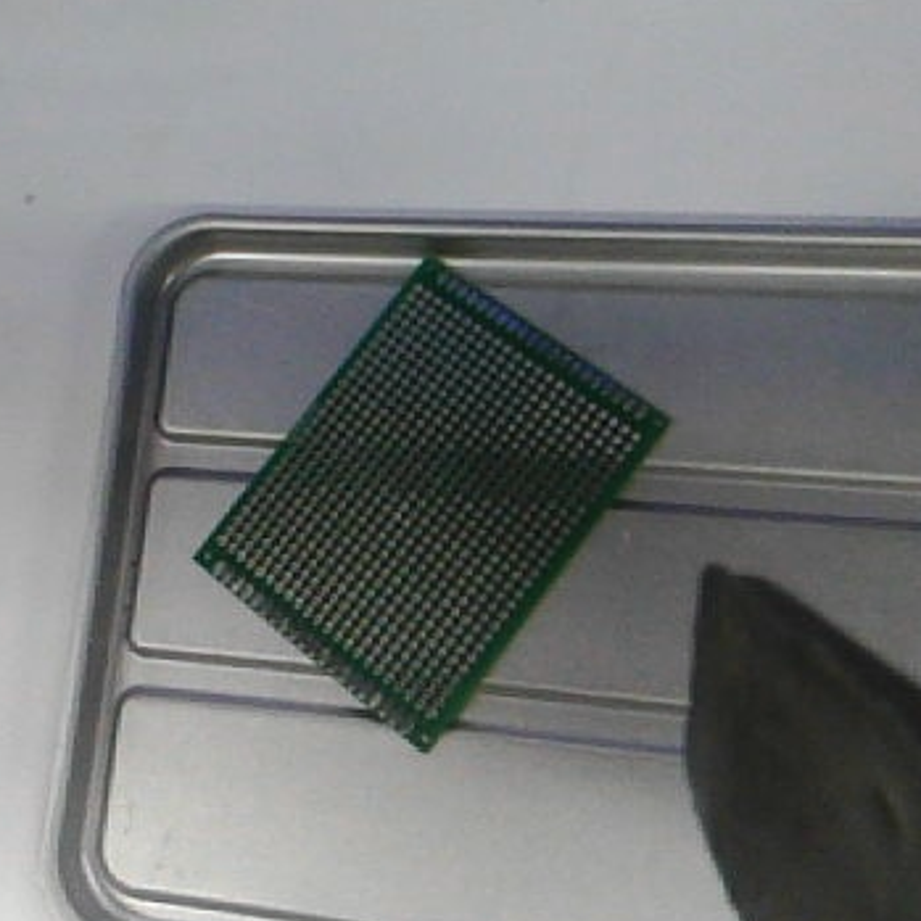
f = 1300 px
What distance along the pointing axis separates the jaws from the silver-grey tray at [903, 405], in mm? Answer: That'd be 128 mm.
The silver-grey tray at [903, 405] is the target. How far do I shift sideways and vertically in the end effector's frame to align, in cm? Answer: It's 11.2 cm to the right and 2.8 cm down in the gripper's frame.
